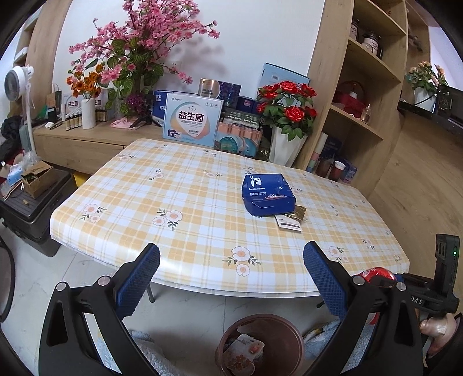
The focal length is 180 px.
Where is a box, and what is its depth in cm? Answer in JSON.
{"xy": [270, 202], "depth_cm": 44.1}
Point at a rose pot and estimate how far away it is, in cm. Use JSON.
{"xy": [283, 150], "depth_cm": 79.2}
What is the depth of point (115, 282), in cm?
6.2
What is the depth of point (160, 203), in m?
0.41
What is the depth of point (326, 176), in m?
0.91
